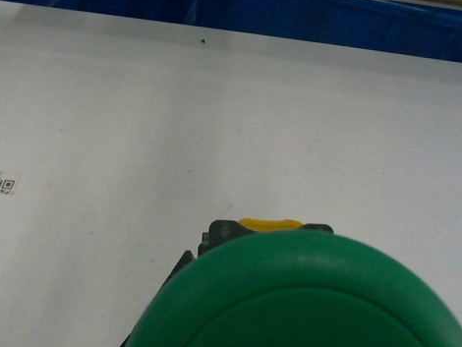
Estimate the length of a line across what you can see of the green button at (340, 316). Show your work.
Physical size ~ 5.5 cm
Edge pixels: (142, 316), (453, 316)
Size in pixels = 453 - 142 = 311 px
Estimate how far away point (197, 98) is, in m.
0.365
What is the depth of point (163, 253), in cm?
27.3
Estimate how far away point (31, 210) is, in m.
0.286
